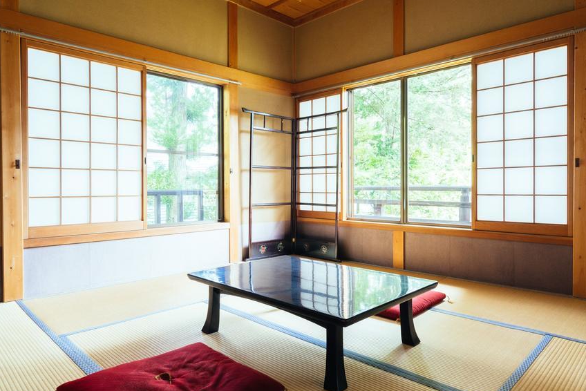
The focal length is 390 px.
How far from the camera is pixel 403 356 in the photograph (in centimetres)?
224

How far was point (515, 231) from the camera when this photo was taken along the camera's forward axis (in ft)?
12.1

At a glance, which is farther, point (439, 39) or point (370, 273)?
point (439, 39)

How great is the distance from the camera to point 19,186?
10.7ft

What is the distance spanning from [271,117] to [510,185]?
3026mm

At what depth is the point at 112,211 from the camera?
390cm

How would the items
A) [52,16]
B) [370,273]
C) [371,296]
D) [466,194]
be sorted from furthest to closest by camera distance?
[466,194] → [52,16] → [370,273] → [371,296]

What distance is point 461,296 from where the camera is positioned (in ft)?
11.2

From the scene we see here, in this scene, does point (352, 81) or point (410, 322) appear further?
point (352, 81)

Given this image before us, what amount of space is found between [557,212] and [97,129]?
4364 millimetres

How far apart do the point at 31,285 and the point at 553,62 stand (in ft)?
16.5

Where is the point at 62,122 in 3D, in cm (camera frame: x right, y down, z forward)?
(-213, -67, 357)

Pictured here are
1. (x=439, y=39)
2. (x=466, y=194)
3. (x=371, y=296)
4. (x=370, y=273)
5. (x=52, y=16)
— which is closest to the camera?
(x=371, y=296)

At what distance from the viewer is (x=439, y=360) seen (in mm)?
2184

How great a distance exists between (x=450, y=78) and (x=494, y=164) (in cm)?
261

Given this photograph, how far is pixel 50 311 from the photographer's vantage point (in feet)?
9.94

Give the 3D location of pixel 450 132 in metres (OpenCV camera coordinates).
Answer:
(2.47, -0.99, 6.10)

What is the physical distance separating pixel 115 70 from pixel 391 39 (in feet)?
10.2

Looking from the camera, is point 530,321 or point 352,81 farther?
point 352,81

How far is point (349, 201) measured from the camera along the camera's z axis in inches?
203

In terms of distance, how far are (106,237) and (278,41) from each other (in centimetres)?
351

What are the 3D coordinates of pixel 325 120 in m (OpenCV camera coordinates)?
(0.44, -1.03, 5.32)

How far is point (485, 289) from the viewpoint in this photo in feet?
11.9
